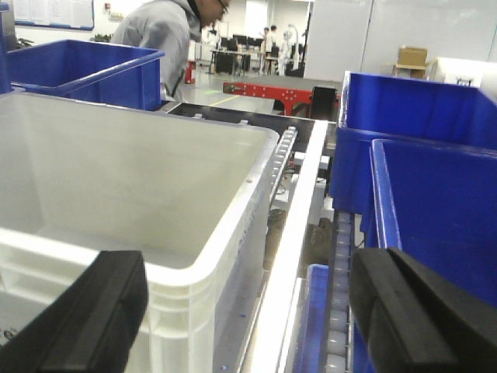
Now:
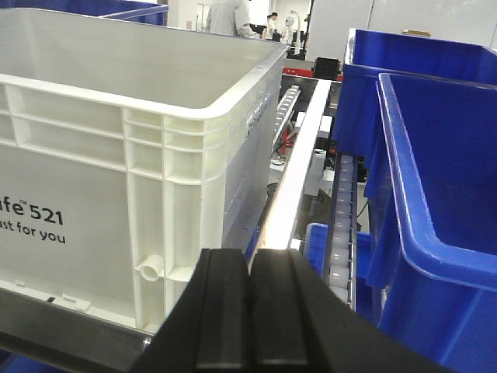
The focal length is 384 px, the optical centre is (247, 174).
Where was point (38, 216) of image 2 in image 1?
hidden
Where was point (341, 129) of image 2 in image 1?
[337, 188]
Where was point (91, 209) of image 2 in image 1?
hidden
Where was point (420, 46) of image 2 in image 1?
[415, 89]
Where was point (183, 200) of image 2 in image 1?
[172, 349]
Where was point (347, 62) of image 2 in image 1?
[340, 123]
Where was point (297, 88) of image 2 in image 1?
[294, 129]
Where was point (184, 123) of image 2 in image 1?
[169, 288]
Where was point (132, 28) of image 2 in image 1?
[126, 115]
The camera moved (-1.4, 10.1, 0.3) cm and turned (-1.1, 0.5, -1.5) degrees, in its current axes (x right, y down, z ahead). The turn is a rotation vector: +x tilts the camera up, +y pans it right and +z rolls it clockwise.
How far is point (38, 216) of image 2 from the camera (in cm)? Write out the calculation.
Match in image 1: hidden, so can't triangulate
Estimated depth ~ 32.9 cm
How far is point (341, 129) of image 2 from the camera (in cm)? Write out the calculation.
Match in image 1: (337, 188)
Lens distortion: small
Corrected for the turn = (337, 188) rotated by (1.1, -0.5, 1.5) degrees = (333, 183)
Disparity in y = 183 - 129 = 54 px
Pixels from centre = 183 - 174 = 9 px
Depth = (focal length * move down - pixels from centre * move ahead) / disparity = (384 * 10.1 - 9 * 0.3) / 54 = (3878.4 - 2.7) / 54 = 3875.7 / 54 = 71.8 cm
